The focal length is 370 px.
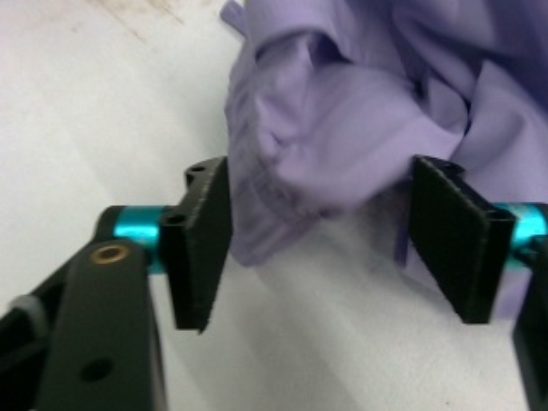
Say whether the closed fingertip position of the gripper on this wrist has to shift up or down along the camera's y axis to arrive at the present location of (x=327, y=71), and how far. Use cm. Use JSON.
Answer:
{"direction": "up", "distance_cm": 4.8}

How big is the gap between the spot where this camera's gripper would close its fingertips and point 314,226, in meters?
0.037

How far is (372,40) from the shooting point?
0.374 ft

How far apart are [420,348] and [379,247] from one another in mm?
39

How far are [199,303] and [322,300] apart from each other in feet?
0.221

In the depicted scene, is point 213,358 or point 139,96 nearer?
point 213,358

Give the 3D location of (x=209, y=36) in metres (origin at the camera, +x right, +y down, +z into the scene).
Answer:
(-0.033, -0.088, 0.195)

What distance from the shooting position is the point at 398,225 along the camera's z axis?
15.0 cm

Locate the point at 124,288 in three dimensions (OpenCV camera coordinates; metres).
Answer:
(-0.025, 0.014, 0.063)

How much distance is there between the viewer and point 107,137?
0.546 ft

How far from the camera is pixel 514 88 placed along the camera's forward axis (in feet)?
0.332

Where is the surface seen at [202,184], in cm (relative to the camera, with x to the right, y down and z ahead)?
(-1.7, -0.5, 9.1)

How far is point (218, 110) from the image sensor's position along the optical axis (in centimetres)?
17.4

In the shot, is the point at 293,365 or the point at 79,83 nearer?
the point at 293,365

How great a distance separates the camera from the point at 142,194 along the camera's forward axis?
154 mm

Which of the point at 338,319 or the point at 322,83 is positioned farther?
the point at 338,319

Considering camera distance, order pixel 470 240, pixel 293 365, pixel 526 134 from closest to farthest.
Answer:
pixel 470 240, pixel 526 134, pixel 293 365

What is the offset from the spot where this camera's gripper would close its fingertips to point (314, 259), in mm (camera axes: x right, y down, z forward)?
(2, 15, 32)

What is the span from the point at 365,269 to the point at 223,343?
0.059 m

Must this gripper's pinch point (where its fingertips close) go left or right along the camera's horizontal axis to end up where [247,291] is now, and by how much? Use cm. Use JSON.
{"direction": "left", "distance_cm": 2.4}

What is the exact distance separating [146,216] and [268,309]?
0.068 metres

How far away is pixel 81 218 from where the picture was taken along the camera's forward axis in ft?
0.490

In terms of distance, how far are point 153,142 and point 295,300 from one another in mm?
92

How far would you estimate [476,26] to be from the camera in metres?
0.100

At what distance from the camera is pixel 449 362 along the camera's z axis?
0.128 metres

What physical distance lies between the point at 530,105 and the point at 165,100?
146mm

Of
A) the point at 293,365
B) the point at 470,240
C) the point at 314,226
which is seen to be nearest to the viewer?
the point at 470,240
